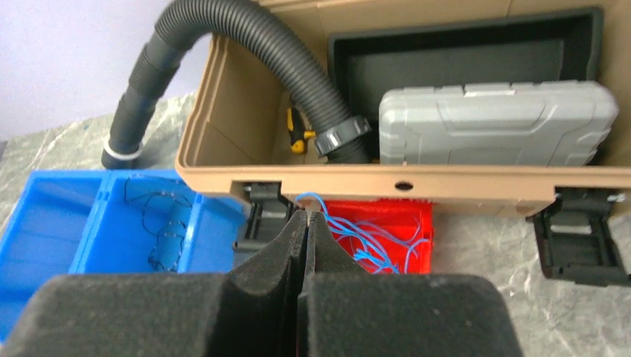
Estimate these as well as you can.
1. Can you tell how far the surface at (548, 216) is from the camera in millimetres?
253 millimetres
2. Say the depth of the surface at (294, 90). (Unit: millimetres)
339 millimetres
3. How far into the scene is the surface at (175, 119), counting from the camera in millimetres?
589 millimetres
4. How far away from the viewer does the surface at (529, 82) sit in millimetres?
372 millimetres
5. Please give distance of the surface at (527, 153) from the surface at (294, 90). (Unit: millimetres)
237 millimetres
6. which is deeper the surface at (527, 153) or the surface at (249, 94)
the surface at (249, 94)
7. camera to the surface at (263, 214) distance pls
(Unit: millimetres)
326 millimetres
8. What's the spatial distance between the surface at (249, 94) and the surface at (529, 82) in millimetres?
340 millimetres
